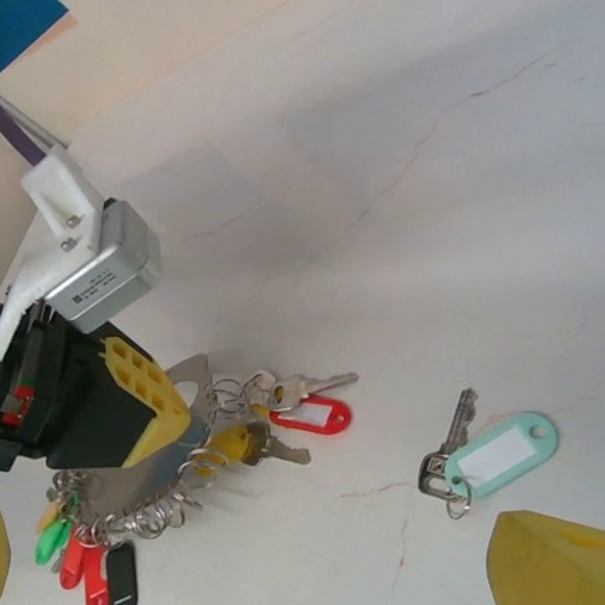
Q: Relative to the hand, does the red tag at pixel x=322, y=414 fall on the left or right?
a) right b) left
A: a) right
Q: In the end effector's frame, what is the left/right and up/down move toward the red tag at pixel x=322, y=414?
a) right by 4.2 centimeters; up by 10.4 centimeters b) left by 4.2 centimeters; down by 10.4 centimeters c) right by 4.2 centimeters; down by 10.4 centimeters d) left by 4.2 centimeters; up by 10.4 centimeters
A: c) right by 4.2 centimeters; down by 10.4 centimeters
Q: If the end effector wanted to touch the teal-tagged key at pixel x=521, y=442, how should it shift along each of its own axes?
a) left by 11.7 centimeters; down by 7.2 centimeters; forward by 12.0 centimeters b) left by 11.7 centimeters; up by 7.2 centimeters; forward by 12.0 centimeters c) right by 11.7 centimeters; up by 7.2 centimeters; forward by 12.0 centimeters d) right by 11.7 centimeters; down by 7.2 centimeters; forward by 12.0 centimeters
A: d) right by 11.7 centimeters; down by 7.2 centimeters; forward by 12.0 centimeters
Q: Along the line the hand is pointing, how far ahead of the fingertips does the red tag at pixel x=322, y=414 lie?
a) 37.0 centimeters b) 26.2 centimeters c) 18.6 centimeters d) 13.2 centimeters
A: c) 18.6 centimeters
